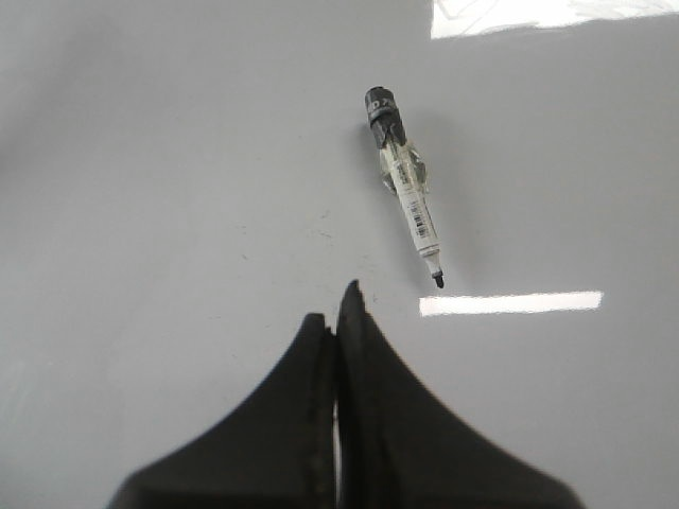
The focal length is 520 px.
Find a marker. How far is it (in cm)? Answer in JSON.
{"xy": [405, 188], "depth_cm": 32.9}
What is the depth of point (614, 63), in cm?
35.9
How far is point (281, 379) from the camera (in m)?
0.09
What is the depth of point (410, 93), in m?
0.37
